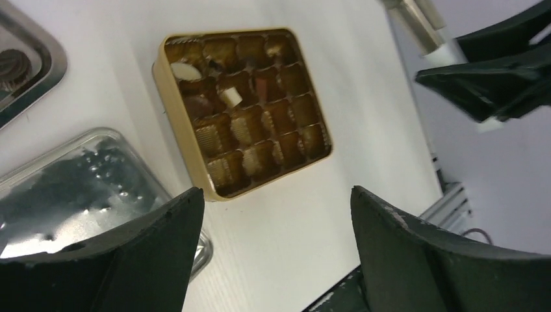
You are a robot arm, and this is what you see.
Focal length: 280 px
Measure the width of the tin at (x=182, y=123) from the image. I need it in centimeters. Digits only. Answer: 18.9
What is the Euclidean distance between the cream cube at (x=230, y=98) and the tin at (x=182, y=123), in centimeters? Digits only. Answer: 6.6
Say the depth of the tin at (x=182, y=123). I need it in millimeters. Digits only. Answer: 292
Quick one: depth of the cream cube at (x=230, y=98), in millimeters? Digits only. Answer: 327
